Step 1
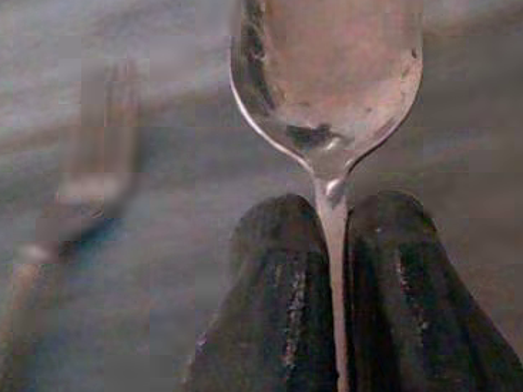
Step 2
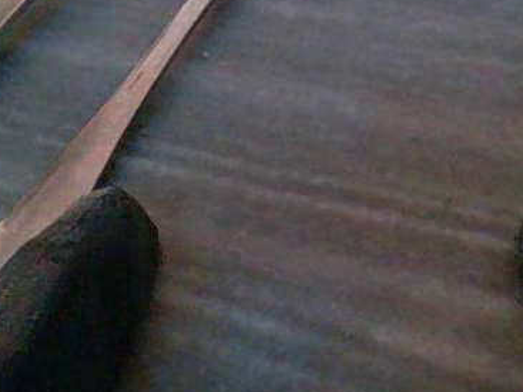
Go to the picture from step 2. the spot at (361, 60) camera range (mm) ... 124
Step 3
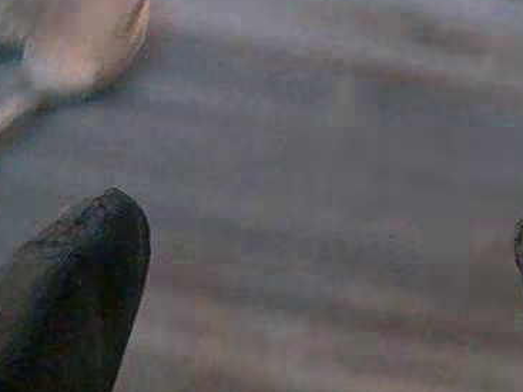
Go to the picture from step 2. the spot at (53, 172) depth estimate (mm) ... 109
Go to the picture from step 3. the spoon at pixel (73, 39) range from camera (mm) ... 227
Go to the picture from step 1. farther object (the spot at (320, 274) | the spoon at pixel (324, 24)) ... spoon at pixel (324, 24)
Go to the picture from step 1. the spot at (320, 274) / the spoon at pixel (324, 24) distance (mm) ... 67
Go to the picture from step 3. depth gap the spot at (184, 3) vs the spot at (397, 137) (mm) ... 65
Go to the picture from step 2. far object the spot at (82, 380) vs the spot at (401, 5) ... spot at (401, 5)
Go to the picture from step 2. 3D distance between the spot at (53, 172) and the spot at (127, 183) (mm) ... 14
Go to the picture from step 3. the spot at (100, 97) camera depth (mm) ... 199
